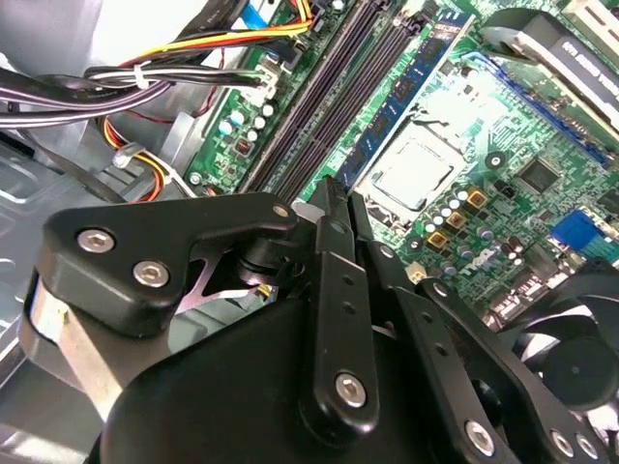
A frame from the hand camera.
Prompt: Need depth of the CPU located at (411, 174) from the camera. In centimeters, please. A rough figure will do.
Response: 24 centimeters

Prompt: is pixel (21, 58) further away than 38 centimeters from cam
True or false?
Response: False

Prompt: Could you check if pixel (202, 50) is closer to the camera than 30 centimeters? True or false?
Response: True

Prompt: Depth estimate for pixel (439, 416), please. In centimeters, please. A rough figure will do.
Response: 7 centimeters

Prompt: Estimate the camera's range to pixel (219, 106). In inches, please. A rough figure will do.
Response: 9 inches

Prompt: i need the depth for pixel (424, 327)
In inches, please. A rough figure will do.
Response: 4 inches

